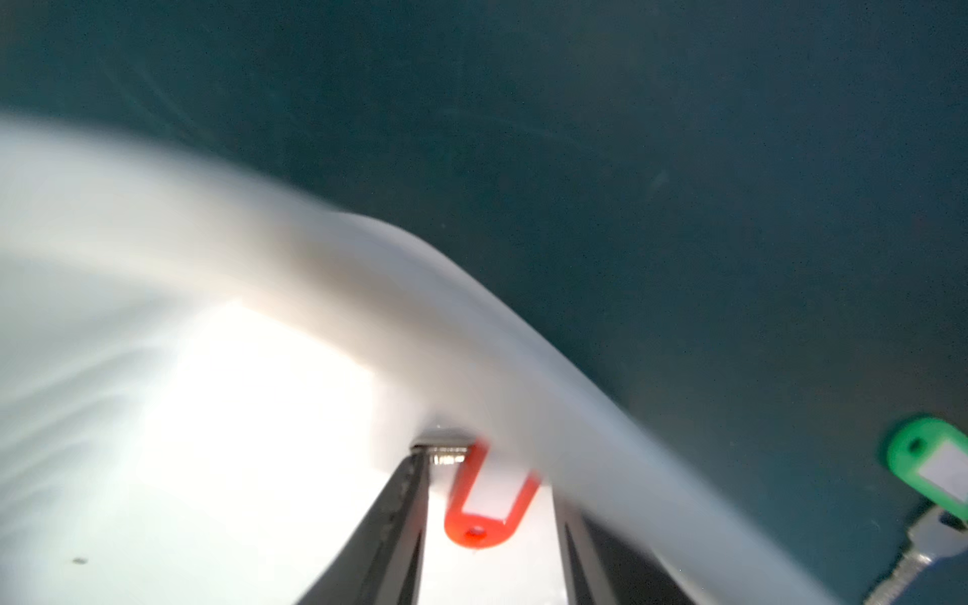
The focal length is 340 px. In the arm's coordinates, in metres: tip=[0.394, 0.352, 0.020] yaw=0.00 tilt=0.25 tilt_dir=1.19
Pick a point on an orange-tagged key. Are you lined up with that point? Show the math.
Orange-tagged key: at (489, 505)
Going straight down, the gripper lands at: (483, 488)
Offset right in the image ≈ 0.001 m
Offset up in the image ≈ -0.004 m
Image right, in the arm's axes = (cos(yaw), sin(yaw)) = (cos(0.00), sin(0.00)) = (1.000, 0.000)
Image up, in the arm's axes = (-sin(yaw), cos(yaw)) = (0.000, 1.000)
Move = offset right * image right + offset up * image up = 0.001 * (1.000, 0.000) + (-0.004) * (0.000, 1.000) = (0.001, -0.004) m
Goal = tip + move = (0.394, 0.352) + (0.001, -0.004) = (0.395, 0.348) m
Distance to move = sqrt(0.001^2 + (-0.004)^2) = 0.004 m
Lined up (within 0.02 m)? 0.004 < 0.02, so yes
